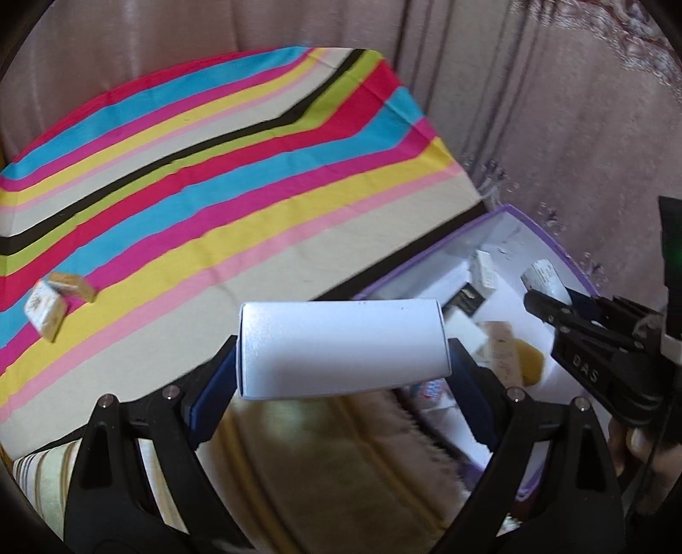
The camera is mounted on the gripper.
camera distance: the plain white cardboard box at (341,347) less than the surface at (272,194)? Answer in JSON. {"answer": true}
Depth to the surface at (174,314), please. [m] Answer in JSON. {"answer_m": 0.187}
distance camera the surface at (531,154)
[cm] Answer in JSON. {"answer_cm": 67.8}
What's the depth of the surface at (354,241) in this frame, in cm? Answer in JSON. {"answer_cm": 25.7}
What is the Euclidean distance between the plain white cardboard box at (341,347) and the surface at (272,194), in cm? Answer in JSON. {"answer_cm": 24.5}
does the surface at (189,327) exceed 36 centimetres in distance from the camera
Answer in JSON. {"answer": false}
